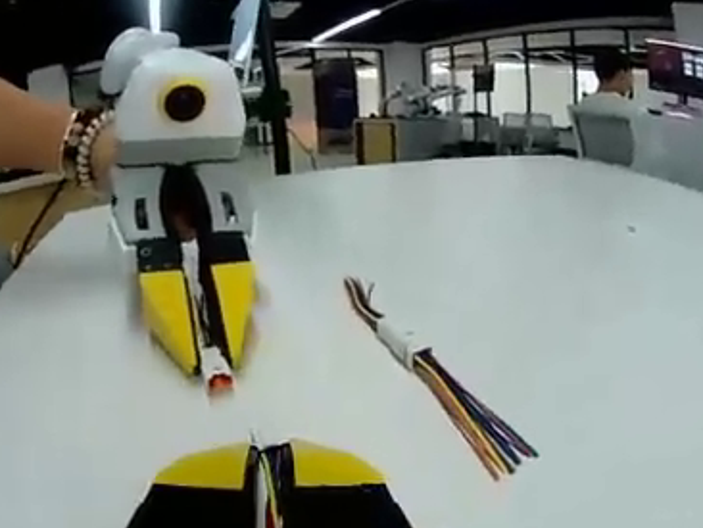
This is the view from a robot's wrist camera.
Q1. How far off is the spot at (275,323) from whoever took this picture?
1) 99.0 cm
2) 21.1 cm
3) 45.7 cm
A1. 2

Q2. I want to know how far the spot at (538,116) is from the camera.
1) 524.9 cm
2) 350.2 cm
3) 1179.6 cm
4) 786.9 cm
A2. 1

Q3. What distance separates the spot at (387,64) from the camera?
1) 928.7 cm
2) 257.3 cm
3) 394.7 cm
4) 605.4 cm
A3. 4

